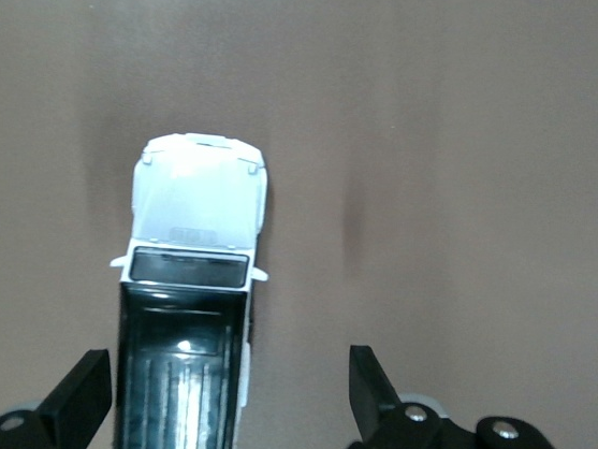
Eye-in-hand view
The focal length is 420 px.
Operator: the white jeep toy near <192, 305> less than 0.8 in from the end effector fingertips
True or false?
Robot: false
